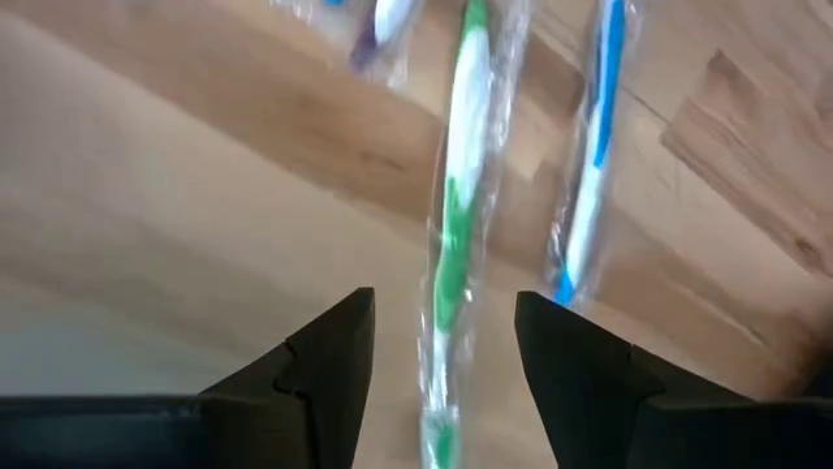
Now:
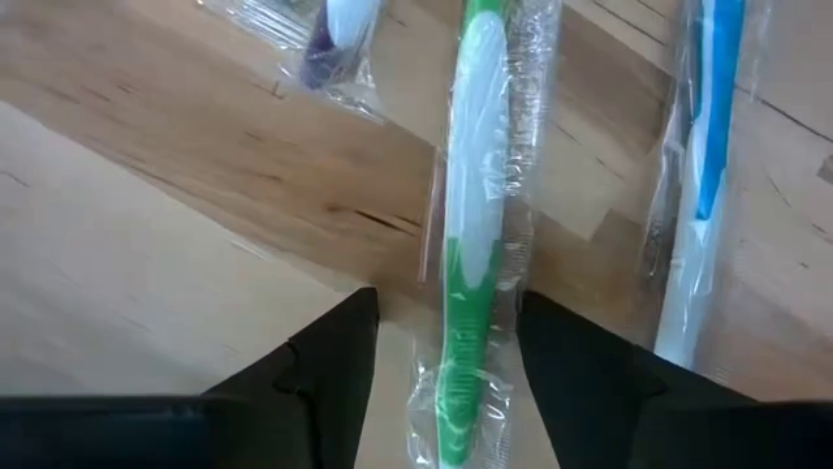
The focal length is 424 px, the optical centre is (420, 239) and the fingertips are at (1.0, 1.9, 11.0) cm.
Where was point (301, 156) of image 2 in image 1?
[345, 120]
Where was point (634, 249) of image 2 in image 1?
[556, 187]
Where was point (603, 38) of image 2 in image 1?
[547, 50]
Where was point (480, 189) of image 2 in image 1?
[473, 146]
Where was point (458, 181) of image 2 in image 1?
[458, 140]
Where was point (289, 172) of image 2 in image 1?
[336, 131]
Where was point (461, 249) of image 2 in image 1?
[457, 185]
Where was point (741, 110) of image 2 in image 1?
[621, 100]
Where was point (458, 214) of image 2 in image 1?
[457, 161]
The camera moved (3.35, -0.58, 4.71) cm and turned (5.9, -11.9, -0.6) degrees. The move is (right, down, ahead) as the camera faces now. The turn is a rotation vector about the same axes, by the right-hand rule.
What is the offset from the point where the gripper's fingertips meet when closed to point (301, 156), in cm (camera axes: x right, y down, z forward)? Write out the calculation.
Same point in image 1: (345, 120)
Lens distortion: small
Corrected for the turn = (345, 120) rotated by (-5.9, 11.9, 0.6) degrees = (436, 167)
Parallax in x = 436 - 301 = 135 px
Pixels from centre = 436 - 420 = 16 px
Depth = (focal length * move right - pixels from centre * move ahead) / parallax = (424 * 3.35 - 16 * 4.71) / 135 = (1420.4 - 75.36) / 135 = 1345.04 / 135 = 10.0 cm
Right of the camera = (x - centre x) * depth / focal length = (301 - 420) * 10.0 / 424 = -2.8 cm
Down from the camera = (y - centre y) * depth / focal length = (156 - 239) * 10.0 / 424 = -2.0 cm
Offset = (right, down, depth) - fingertips = (-2.8, -2.0, 10.0) - (1.0, 1.9, 11.0) = (-3.8, -3.9, -1.0) cm
Would the fingertips close on that exact spot? no
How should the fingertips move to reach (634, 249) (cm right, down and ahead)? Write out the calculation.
Same point in image 1: (556, 187)
Lens distortion: small
Corrected for the turn = (556, 187) rotated by (-5.9, 11.9, 0.6) degrees = (661, 230)
Parallax in x = 661 - 634 = 27 px
Pixels from centre = 661 - 420 = 241 px
Depth = (focal length * move right - pixels from centre * move ahead) / parallax = (424 * 3.35 - 241 * 4.71) / 27 = (1420.4 - 1135.11) / 27 = 285.29 / 27 = 10.6 cm
Right of the camera = (x - centre x) * depth / focal length = (634 - 420) * 10.6 / 424 = 5.4 cm
Down from the camera = (y - centre y) * depth / focal length = (249 - 239) * 10.6 / 424 = 0.2 cm
Offset = (right, down, depth) - fingertips = (5.4, 0.2, 10.6) - (1.0, 1.9, 11.0) = (4.4, -1.7, -0.4) cm
Would the fingertips close on that exact spot? maybe
